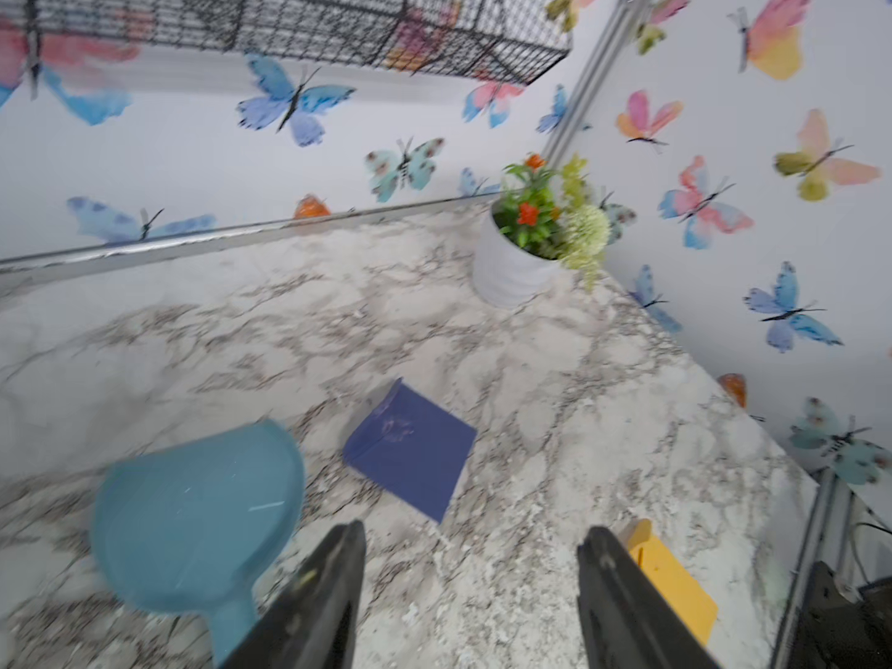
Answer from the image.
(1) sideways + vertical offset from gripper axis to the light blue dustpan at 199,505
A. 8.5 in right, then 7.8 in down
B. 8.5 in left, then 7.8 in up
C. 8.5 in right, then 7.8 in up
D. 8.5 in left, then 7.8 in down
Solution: D
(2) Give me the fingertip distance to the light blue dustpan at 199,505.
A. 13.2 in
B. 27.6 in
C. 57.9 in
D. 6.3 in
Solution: A
